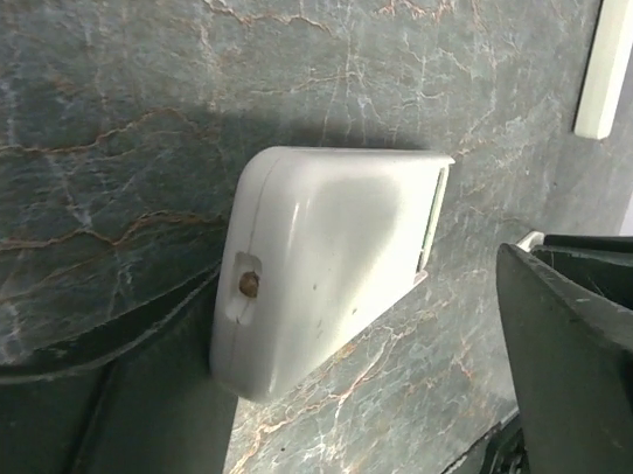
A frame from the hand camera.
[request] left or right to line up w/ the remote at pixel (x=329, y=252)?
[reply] left
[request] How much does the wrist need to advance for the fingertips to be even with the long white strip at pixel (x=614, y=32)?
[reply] 9.1 in
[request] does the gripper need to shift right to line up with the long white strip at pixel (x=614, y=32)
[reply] yep
